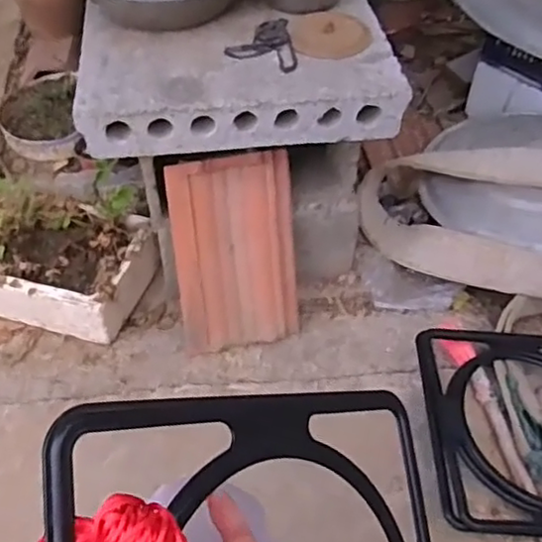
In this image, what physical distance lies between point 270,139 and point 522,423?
591mm

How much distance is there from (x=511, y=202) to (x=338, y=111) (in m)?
0.506

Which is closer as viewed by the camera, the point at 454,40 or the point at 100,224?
the point at 100,224

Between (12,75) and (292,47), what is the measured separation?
1.038m

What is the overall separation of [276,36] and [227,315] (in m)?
0.477

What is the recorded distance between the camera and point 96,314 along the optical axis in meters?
1.080

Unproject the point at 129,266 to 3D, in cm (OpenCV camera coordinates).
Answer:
(-26.2, -0.9, 116.1)

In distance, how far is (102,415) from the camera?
35.7 cm

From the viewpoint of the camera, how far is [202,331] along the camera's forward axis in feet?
3.717

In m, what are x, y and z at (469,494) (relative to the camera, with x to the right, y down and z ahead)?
(0.291, 0.331, 0.952)

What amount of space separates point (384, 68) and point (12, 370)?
0.811 metres

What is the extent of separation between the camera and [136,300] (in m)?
1.203

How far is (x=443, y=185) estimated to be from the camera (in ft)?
4.395

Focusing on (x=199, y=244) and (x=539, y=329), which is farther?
(x=539, y=329)

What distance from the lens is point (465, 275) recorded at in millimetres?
1238

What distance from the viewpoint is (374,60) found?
100.2 cm

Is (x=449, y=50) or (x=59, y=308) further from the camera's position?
(x=449, y=50)

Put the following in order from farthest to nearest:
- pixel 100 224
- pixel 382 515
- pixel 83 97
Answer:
pixel 100 224, pixel 83 97, pixel 382 515

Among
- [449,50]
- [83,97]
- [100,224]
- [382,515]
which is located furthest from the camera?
[449,50]

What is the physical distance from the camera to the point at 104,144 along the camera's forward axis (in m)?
0.942

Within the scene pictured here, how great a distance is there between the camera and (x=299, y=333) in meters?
1.195

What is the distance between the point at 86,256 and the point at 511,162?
847 mm

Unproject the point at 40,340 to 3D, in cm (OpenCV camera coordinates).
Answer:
(-42.6, 12.7, 115.4)
